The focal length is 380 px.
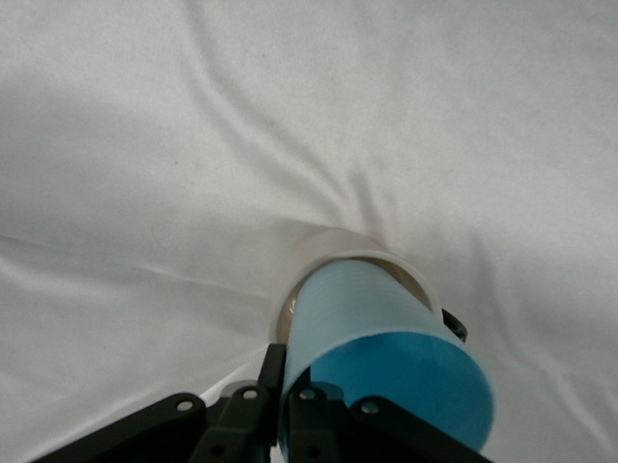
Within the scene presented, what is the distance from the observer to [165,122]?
244mm

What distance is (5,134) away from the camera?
234 mm

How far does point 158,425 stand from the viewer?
100mm

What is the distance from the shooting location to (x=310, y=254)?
0.249 m

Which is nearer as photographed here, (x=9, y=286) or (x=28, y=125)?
(x=28, y=125)

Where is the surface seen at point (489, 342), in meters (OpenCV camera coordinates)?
(0.150, 0.091, 0.316)

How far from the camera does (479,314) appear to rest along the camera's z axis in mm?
308

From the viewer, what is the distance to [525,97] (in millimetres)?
270

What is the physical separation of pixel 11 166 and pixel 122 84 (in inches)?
3.52

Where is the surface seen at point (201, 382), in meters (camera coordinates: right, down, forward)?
(-0.087, 0.115, 0.291)

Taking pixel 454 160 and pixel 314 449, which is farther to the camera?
pixel 454 160

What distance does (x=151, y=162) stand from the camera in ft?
0.815

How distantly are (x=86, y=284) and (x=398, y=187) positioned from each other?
0.233 meters

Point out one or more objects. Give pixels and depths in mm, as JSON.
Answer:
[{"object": "small light-blue tapered cup", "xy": [381, 353], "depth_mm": 204}]

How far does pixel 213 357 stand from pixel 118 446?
0.202 metres

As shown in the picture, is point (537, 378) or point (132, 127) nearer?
point (132, 127)

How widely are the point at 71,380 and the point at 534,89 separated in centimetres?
40.4

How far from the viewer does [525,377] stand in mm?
329
